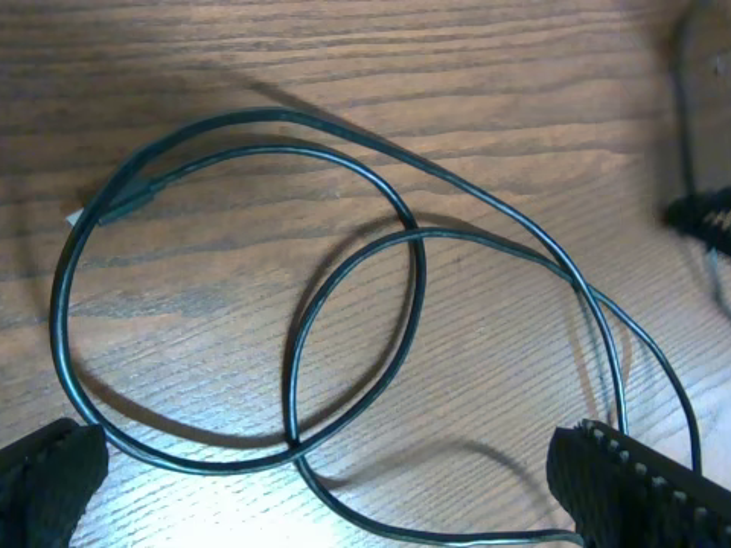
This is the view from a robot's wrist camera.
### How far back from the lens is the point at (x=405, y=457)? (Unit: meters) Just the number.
0.220

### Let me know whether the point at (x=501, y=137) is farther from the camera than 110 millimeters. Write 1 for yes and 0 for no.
1

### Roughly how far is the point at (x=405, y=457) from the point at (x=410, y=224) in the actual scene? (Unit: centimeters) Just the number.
10.3

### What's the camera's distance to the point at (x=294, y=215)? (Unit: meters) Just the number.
0.197

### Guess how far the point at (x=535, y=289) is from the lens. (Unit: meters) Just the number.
0.264

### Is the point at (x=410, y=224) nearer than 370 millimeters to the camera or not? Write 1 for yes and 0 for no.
1

